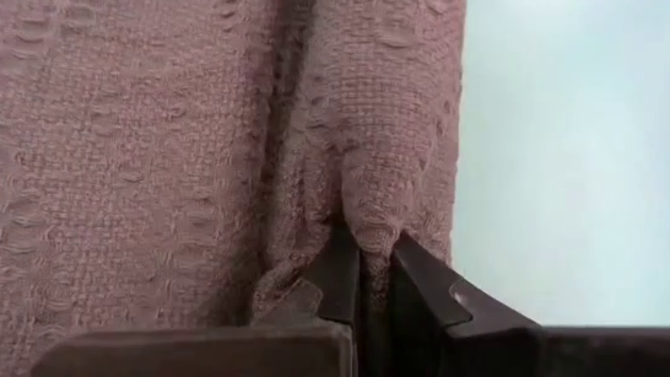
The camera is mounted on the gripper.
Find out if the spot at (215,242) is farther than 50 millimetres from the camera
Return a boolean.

True

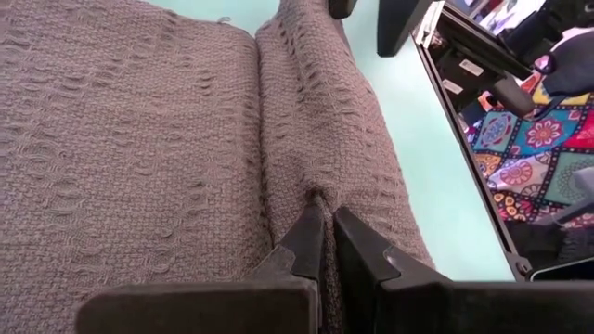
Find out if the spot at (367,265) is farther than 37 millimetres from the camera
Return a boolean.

True

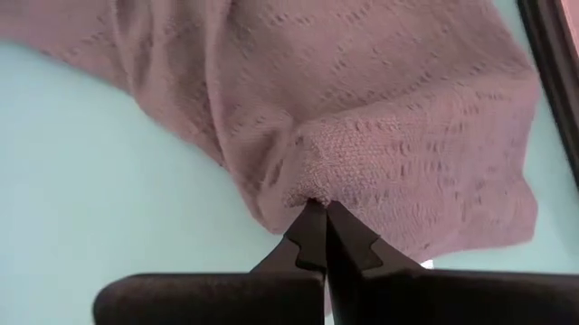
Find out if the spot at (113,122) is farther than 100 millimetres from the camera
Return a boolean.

True

